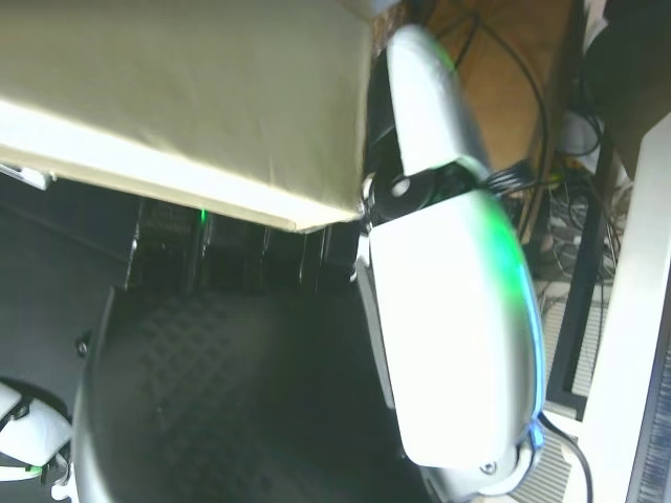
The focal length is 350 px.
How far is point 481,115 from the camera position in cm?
57.1
